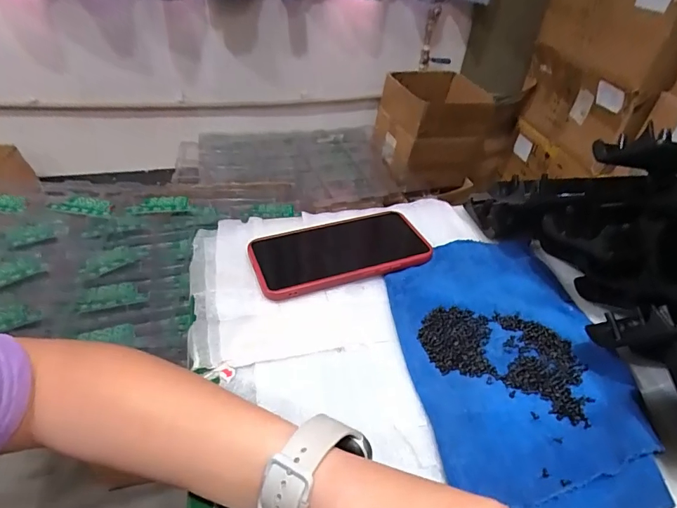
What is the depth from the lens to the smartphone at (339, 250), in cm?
40.9
